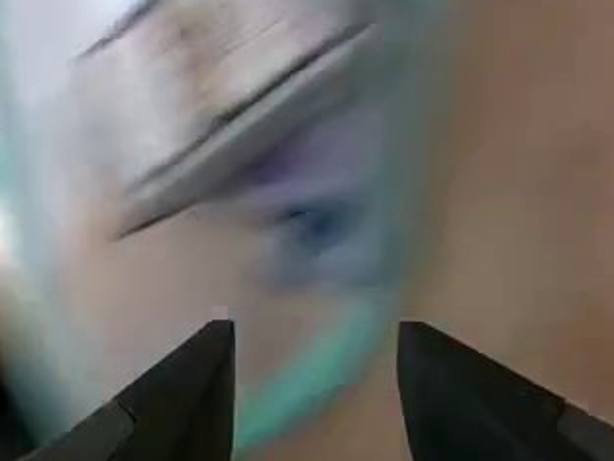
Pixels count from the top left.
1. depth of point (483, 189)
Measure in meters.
approximately 0.219 m
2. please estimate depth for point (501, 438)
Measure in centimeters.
approximately 7.1 cm
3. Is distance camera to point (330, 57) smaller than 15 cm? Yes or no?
no
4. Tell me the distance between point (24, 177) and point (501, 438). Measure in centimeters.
approximately 31.4 cm
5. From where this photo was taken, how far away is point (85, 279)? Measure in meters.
approximately 0.300 m
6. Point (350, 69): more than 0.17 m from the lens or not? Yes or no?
yes
